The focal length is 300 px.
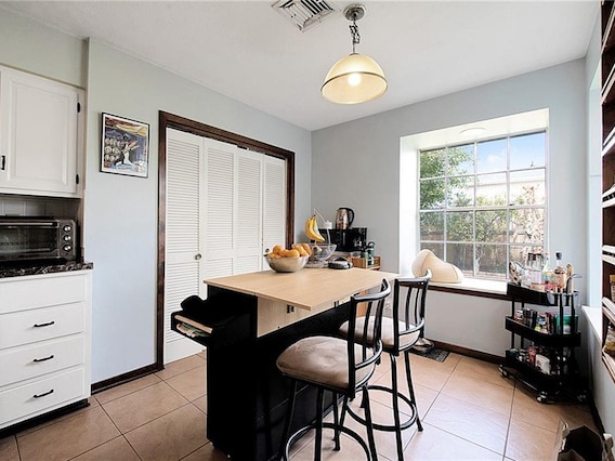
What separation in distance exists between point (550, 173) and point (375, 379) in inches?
91.9

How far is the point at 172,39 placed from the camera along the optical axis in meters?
2.20

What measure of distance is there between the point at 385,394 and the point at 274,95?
9.87 feet

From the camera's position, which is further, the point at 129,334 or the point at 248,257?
the point at 248,257

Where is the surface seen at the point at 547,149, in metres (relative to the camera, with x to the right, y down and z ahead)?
(2.31, -0.78, 2.97)

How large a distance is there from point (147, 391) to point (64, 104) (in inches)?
88.5

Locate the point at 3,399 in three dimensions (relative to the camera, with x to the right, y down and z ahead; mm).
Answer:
(-1779, 991, 1659)

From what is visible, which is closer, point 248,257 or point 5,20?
point 5,20

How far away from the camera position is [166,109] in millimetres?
2622

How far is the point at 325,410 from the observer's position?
6.39ft

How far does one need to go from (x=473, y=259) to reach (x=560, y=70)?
6.09ft

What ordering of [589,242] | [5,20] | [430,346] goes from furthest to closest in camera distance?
[430,346] → [589,242] → [5,20]

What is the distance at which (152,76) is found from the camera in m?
2.52

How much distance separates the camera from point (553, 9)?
6.44 ft

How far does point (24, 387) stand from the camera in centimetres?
173

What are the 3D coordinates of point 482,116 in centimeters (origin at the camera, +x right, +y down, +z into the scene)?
(169, -111, 296)

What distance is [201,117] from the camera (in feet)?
9.58

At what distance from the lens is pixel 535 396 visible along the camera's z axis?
7.48 feet

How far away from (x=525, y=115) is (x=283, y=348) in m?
2.96

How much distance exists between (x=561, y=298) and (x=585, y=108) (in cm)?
154

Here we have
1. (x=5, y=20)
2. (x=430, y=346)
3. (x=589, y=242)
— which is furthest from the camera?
(x=430, y=346)

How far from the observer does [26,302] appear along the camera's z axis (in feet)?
5.72

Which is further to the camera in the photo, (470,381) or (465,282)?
(465,282)
